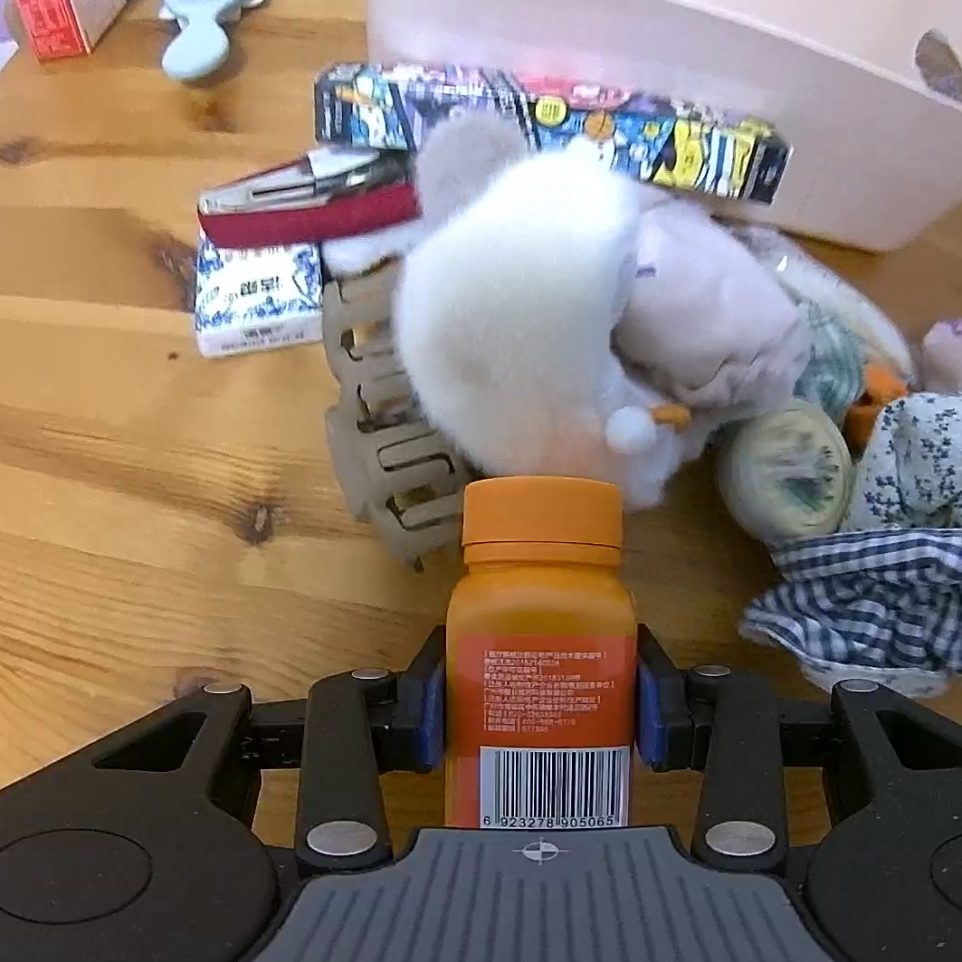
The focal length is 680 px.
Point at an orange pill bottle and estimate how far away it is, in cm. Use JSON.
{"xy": [541, 613], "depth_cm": 11.5}
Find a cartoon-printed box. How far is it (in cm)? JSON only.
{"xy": [652, 138], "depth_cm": 20.1}
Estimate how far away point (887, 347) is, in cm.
26.8
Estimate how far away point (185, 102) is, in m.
0.260
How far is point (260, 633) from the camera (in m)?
0.205
